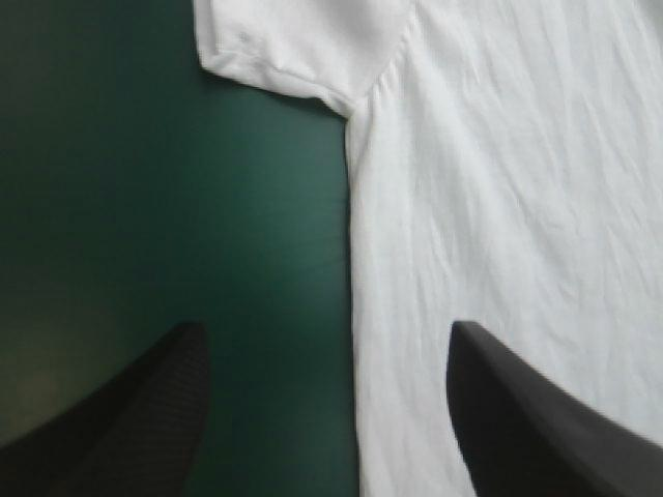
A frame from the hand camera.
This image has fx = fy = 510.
Need depth of pixel x=47, y=56 from the camera.
=> 7.6 inches
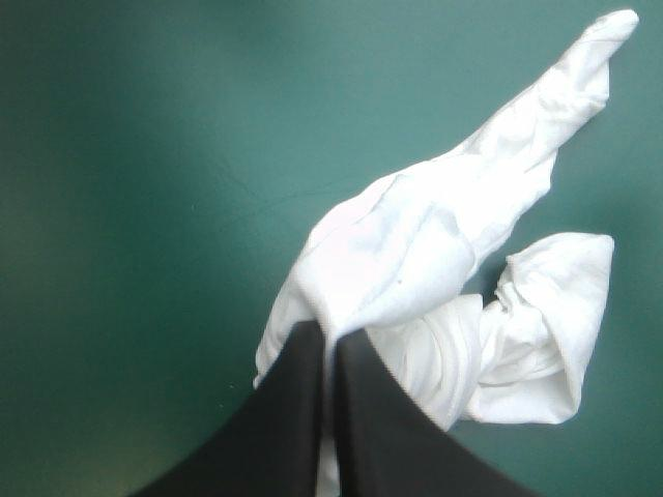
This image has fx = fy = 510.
Need depth of pixel x=293, y=16 from the camera.
=> 16.3 inches
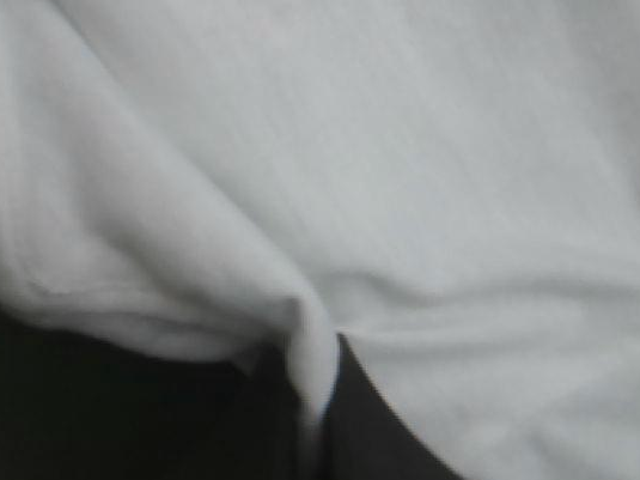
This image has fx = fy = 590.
Need depth of the blurred T-shirt seen at x=407, y=141 from the camera.
=> 5.0 inches
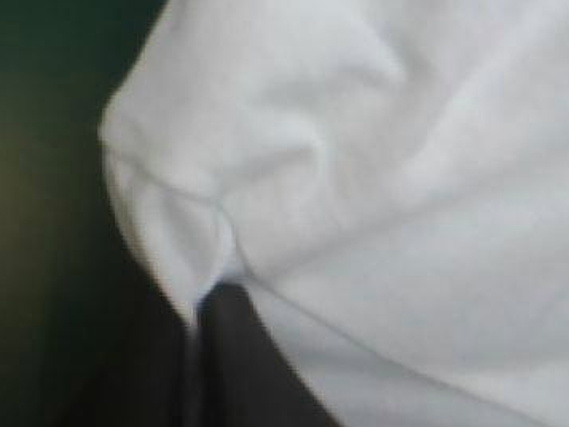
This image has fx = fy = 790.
Need depth of pixel x=324, y=309 from the camera.
=> 4.8 inches
